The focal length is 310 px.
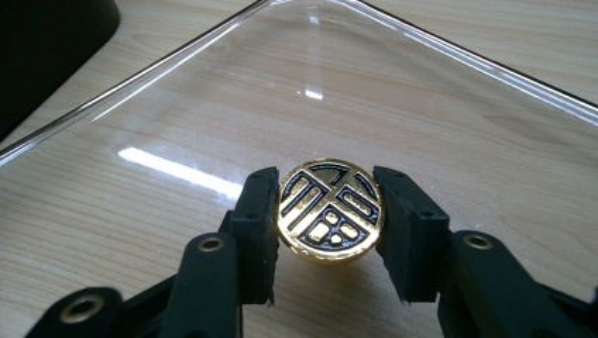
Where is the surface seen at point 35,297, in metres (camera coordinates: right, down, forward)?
(-0.103, 0.050, 0.120)

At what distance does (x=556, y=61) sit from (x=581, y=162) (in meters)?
0.073

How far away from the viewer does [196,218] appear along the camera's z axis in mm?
135

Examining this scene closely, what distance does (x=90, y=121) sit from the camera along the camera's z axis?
165 mm

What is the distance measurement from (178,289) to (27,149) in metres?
0.158

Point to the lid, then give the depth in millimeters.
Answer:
[365, 90], 172 millimeters

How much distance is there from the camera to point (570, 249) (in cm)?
12.5

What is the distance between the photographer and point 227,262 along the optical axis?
62 mm

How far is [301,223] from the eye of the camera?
86 mm

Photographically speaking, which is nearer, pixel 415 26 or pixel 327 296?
pixel 327 296

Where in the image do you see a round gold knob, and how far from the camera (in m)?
[329,211], 0.087 m

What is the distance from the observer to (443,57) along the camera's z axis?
184 millimetres

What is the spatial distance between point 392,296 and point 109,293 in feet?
0.318

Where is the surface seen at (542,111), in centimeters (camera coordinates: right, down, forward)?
(13.0, -3.1, 16.2)

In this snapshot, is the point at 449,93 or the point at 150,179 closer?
the point at 150,179

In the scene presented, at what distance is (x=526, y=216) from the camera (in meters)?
0.132

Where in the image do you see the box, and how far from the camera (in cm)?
[50, 42], 16.6 cm

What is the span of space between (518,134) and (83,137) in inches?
8.84

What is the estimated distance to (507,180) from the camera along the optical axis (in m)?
0.141

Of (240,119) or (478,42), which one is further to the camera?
(478,42)
